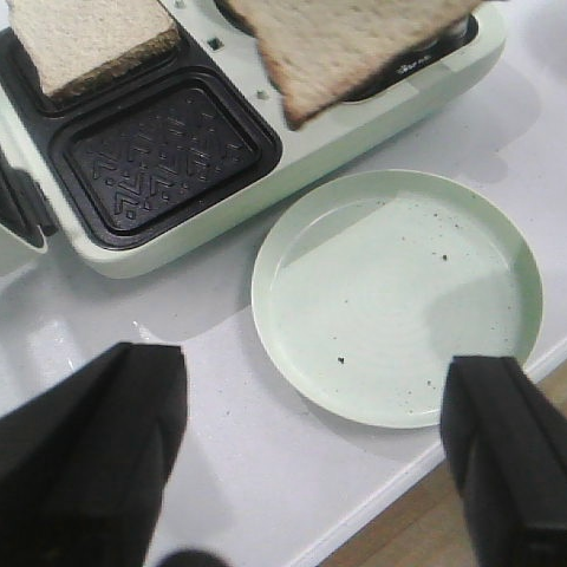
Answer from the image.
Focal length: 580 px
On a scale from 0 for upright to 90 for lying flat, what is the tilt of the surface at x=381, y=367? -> 88 degrees.
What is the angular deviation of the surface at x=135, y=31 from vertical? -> 69 degrees.
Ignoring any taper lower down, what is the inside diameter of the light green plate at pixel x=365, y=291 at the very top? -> 17.3 centimeters.
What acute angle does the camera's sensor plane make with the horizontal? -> 29 degrees.
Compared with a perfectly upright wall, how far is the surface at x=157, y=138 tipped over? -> 88 degrees.
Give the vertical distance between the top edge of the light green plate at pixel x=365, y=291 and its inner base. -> 1.4 centimeters.
